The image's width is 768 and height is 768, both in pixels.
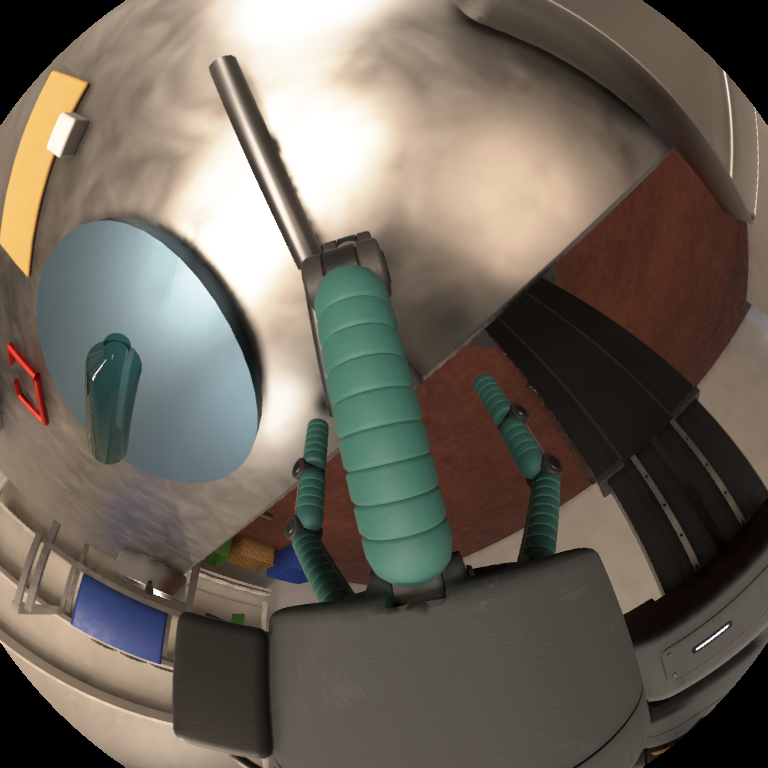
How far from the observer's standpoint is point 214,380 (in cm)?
16.5

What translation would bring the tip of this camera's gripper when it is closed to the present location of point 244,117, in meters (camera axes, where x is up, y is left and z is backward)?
(0.115, 0.070, 0.098)

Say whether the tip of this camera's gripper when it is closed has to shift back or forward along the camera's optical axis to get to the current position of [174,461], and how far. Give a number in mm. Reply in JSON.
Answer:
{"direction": "forward", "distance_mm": 36}

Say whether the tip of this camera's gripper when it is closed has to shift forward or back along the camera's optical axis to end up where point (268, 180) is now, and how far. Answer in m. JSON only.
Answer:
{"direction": "back", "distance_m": 0.074}

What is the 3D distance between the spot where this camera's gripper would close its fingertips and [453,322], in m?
0.050

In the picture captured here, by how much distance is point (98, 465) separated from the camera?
0.238 metres

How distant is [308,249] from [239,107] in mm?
90

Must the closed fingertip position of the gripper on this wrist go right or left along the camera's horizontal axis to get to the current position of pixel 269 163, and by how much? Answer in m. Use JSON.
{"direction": "left", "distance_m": 0.058}

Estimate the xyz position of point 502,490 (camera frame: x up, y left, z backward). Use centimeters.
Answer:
(-85.7, -95.3, -199.4)

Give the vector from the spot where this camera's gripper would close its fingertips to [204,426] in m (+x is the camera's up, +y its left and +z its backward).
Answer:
(-0.047, 0.145, -0.012)

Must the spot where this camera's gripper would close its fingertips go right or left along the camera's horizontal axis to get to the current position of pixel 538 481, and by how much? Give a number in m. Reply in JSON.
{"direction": "right", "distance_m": 0.075}

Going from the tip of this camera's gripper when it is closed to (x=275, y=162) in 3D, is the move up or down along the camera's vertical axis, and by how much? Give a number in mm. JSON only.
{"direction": "up", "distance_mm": 94}

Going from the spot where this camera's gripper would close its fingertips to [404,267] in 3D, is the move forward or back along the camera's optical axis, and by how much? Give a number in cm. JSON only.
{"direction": "back", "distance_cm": 2.5}

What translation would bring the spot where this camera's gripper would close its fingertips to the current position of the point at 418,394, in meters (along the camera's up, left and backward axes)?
(-0.063, -0.161, -1.144)

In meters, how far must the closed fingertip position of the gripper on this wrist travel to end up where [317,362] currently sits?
0.048

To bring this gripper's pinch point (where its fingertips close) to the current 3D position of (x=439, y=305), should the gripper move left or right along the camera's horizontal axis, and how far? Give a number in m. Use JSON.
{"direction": "right", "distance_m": 0.032}

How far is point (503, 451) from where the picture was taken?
167.2 centimetres

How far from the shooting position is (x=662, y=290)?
3.393ft
